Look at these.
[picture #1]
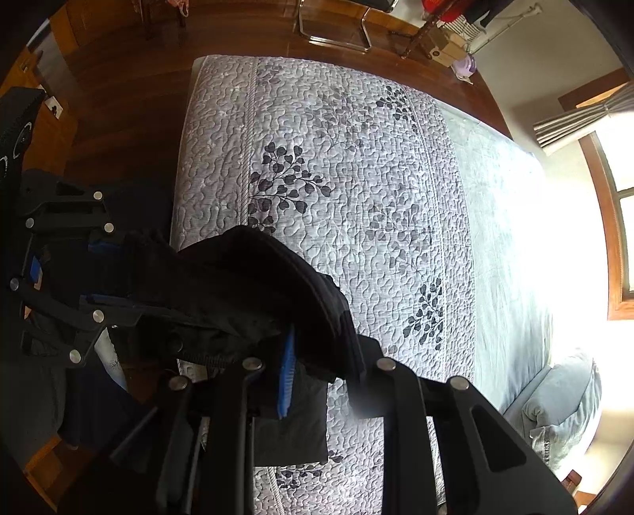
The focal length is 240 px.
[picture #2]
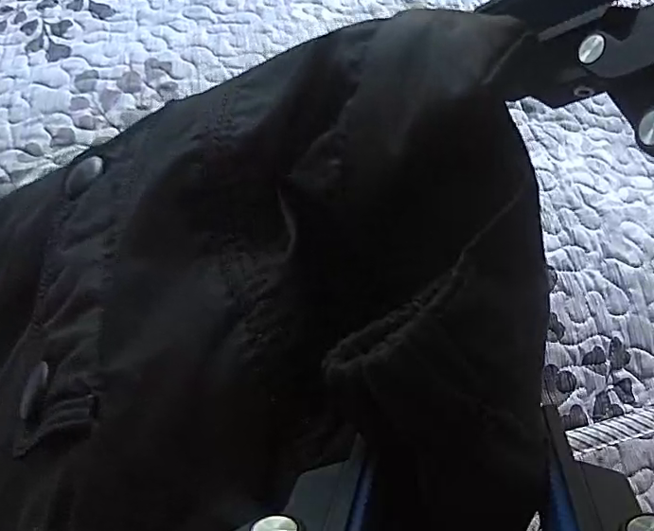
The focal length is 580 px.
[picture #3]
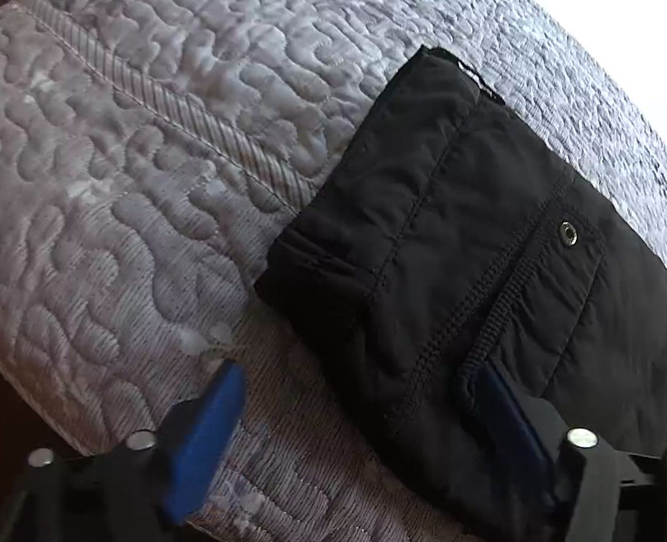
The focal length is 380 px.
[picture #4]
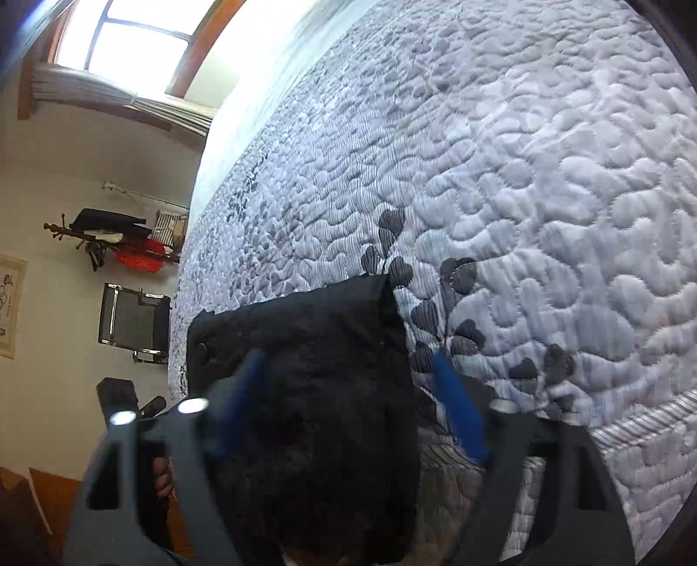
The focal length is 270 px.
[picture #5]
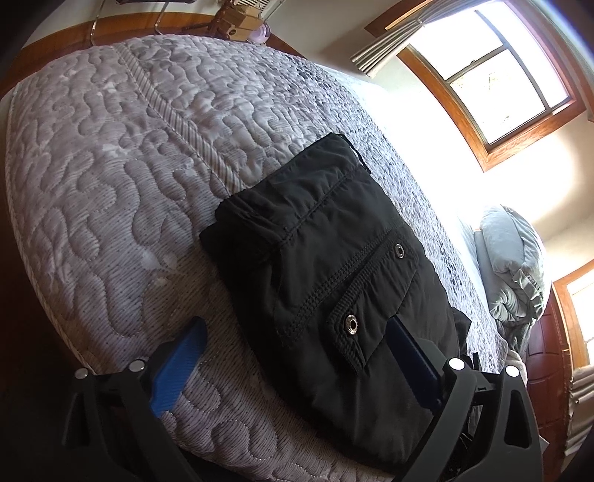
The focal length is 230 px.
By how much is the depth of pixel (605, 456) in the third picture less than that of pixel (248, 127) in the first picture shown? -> 15.7 inches
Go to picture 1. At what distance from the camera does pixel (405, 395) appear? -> roughly 2.5 inches
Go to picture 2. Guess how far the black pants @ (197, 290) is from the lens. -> roughly 5.0 inches
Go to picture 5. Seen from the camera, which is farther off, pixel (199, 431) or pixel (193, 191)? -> pixel (193, 191)
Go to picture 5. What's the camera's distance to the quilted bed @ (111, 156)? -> roughly 4.0 inches
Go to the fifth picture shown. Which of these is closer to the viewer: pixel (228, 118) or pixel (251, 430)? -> pixel (251, 430)
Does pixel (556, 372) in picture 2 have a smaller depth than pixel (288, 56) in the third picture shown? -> no
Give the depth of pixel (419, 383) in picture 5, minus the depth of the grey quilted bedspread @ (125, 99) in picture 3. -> -3.7 inches
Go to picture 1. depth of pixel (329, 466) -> roughly 16.7 inches
